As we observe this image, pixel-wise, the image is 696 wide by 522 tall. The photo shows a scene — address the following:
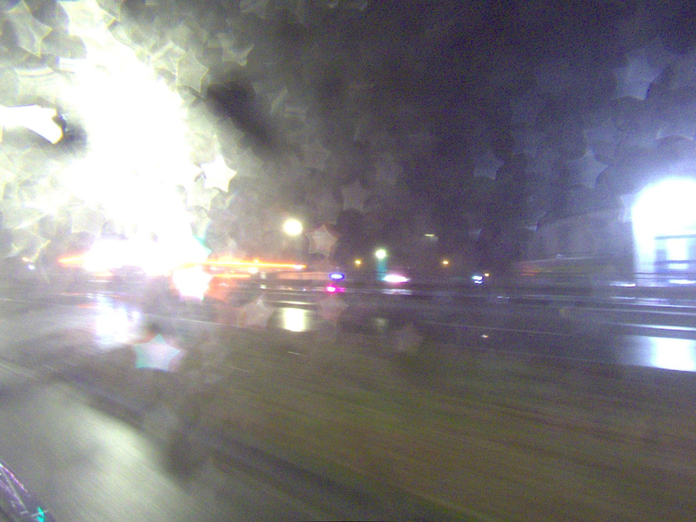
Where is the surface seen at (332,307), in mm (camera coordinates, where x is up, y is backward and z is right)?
(-1818, -17497, -609)

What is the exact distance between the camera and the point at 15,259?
3444 cm

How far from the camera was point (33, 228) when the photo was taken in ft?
121

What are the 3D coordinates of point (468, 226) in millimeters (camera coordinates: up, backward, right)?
(1345, -17329, 4813)

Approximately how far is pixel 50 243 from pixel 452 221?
32.9m

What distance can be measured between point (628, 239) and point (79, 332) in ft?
84.2

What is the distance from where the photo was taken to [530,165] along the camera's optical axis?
48.9ft

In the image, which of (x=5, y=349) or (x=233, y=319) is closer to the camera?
(x=5, y=349)

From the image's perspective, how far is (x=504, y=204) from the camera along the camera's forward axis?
1469 centimetres

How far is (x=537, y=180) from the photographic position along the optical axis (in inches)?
578

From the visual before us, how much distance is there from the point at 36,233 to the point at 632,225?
41570 millimetres

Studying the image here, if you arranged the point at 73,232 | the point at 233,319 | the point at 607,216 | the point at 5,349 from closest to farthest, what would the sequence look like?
the point at 5,349
the point at 233,319
the point at 607,216
the point at 73,232

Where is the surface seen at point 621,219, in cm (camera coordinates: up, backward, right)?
(219, -2395, 1511)

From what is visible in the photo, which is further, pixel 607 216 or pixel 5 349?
pixel 607 216

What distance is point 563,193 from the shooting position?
14598 mm

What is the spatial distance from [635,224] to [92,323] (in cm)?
2536

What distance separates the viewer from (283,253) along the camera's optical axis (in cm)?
698

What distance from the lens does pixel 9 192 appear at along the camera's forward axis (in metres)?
34.1

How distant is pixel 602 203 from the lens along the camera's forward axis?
2436cm

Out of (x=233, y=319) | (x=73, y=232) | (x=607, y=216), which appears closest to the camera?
(x=233, y=319)

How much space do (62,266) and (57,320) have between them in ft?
146

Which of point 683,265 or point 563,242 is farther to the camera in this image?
point 563,242

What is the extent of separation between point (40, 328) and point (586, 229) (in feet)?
86.4
